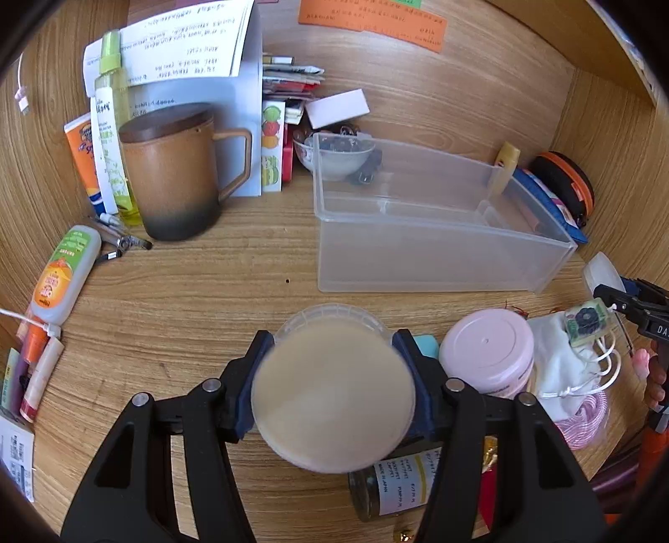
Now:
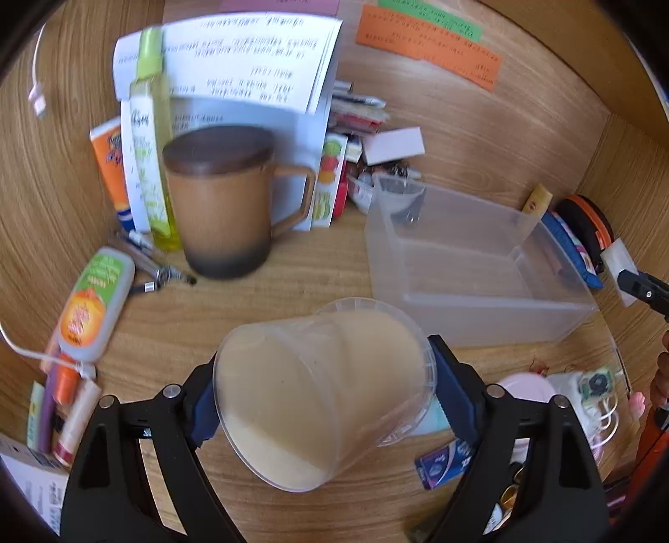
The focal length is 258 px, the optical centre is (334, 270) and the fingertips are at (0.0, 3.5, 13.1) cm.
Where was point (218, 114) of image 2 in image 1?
[169, 97]
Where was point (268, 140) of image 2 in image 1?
[206, 108]
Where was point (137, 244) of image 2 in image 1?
[105, 223]
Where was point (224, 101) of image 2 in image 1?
[169, 82]
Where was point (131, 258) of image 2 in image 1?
[98, 232]
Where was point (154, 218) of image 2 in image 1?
[117, 194]
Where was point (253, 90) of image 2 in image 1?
[189, 67]
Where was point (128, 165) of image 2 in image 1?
[97, 152]
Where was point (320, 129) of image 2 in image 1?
[256, 96]
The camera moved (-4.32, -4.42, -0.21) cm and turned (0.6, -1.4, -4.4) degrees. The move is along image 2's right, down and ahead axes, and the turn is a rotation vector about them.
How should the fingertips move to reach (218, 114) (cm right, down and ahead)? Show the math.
Same point in image 1: (169, 97)
Lens distortion: too large to triangulate
Estimated depth: about 18.1 cm
Right of the camera: about -10.3 cm
Down from the camera: about -13.9 cm
From the fingertips = (right, down, depth) - fingertips = (-10.3, -13.9, 18.1) - (0.0, 3.5, 13.1) = (-10.3, -17.4, 5.0) cm
Between the fingers? no
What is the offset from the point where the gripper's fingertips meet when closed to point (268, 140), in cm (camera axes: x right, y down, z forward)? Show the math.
Same point in image 1: (206, 108)
Lens distortion: too large to triangulate
Estimated depth: about 17.0 cm
Right of the camera: about -4.9 cm
Down from the camera: about -9.7 cm
From the fingertips = (right, down, depth) - fingertips = (-4.9, -9.7, 17.0) - (0.0, 3.5, 13.1) = (-4.9, -13.2, 3.9) cm
Between the fingers? no
